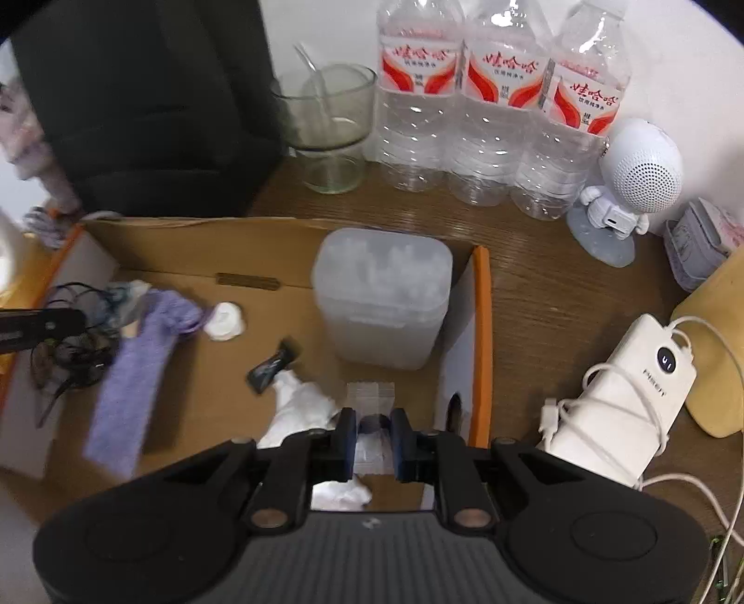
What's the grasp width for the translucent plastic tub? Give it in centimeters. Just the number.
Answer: 6.6
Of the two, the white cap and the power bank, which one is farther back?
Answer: white cap
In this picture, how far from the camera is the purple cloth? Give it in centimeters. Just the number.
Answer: 20.3
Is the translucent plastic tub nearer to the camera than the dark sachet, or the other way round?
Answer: translucent plastic tub
